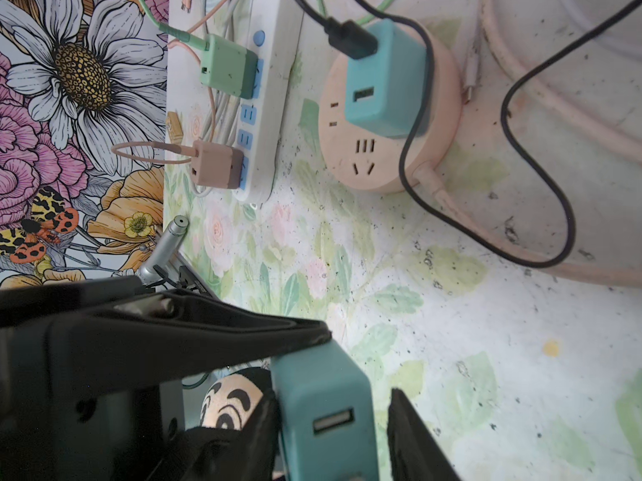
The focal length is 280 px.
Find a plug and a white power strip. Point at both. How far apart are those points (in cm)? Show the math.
Plug: at (387, 76), depth: about 12.8 cm
White power strip: at (275, 22), depth: about 25.8 cm
Gap across the image: about 14.2 cm
Depth gap = 25.8 - 12.8 = 13.0 cm
Total distance = sqrt(gap across the image^2 + depth gap^2) = sqrt(14.2^2 + 13.0^2) = 19.3 cm
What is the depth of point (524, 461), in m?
0.16
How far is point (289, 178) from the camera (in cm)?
30.2
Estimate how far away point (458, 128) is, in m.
0.18
